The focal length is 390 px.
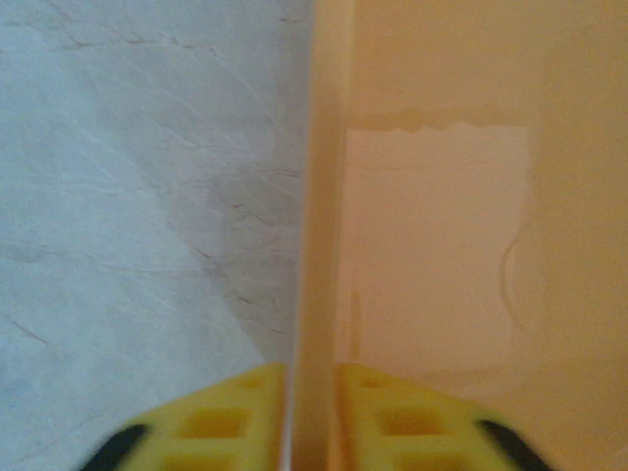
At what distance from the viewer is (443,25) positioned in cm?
12.1

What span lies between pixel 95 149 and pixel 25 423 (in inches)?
3.37

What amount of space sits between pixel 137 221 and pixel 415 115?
3.60 inches

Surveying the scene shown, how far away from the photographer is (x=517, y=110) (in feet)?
0.405

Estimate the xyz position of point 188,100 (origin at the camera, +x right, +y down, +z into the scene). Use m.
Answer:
(-0.034, -0.039, 0.111)

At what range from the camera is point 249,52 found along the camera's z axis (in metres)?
0.113

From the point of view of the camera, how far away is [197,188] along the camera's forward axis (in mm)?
113

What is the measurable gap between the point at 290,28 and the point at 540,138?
87mm

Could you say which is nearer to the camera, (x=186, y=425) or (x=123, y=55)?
(x=186, y=425)

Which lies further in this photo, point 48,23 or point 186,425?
point 48,23

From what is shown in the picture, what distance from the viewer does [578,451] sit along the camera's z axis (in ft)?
0.455

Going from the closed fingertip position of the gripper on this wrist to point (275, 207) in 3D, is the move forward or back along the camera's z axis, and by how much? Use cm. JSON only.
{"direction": "forward", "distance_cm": 2.6}

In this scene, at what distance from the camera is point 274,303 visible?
0.123 meters

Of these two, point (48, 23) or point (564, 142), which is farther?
point (564, 142)

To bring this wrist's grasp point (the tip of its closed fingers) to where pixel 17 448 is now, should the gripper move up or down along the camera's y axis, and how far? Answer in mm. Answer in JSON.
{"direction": "down", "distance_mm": 30}

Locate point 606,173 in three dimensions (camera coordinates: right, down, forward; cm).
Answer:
(10.0, -2.1, 12.8)

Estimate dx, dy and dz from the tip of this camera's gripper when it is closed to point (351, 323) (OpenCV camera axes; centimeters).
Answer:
(1.3, -0.7, 3.1)

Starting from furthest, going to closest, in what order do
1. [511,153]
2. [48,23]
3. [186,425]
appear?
[511,153], [48,23], [186,425]

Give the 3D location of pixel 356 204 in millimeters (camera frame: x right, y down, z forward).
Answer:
(15, -10, 124)

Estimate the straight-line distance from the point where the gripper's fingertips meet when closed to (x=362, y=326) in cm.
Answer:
3.6

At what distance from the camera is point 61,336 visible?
113 mm

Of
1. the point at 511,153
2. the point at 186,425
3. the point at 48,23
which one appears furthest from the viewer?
the point at 511,153

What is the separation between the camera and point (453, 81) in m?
0.122

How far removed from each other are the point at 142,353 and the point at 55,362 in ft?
0.083

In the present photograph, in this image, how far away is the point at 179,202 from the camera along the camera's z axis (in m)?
0.113

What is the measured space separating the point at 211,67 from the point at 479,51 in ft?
0.274

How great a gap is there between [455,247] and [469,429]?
0.245ft
